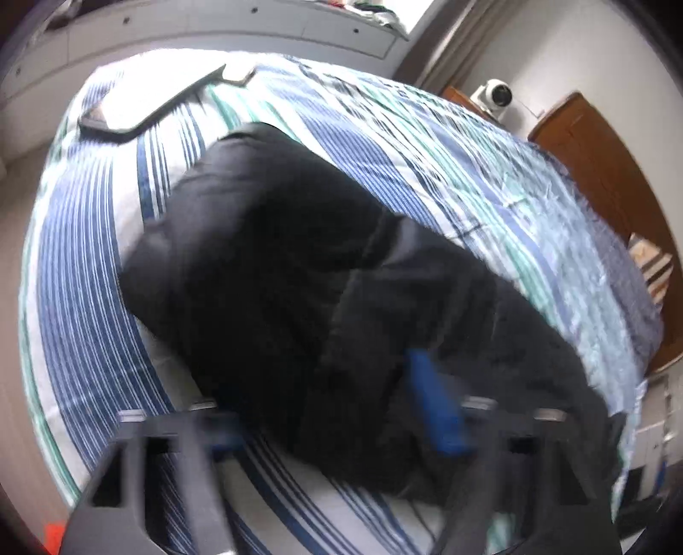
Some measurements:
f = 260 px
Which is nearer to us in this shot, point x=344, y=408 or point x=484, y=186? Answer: point x=344, y=408
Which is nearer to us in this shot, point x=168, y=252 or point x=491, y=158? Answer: point x=168, y=252
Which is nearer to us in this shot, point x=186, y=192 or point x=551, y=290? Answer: point x=186, y=192
